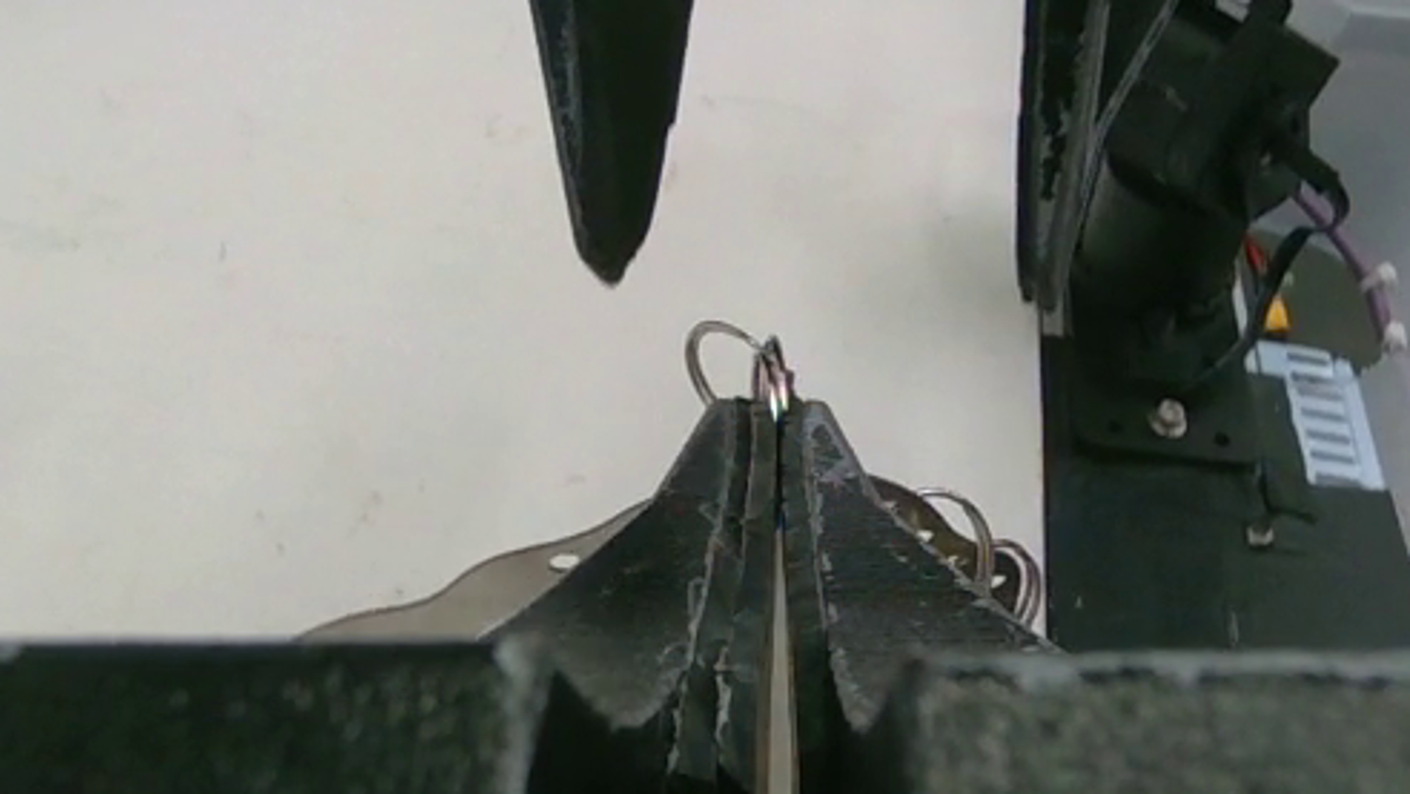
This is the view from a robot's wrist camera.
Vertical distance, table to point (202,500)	0.0 centimetres
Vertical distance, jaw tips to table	24.9 centimetres
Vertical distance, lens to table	36.5 centimetres
